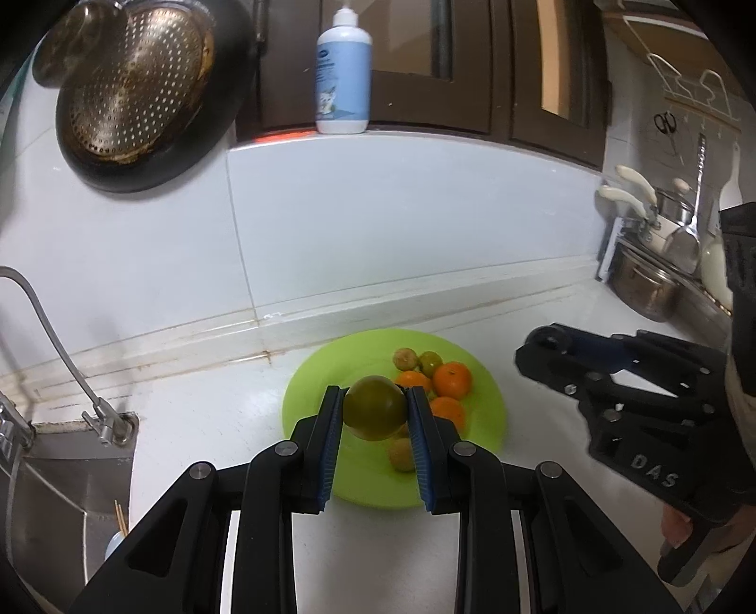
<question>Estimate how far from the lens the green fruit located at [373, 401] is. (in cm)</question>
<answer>11.3 cm</answer>
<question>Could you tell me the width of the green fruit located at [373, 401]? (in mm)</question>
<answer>27 mm</answer>
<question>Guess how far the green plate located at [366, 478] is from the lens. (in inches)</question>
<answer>8.4 in</answer>
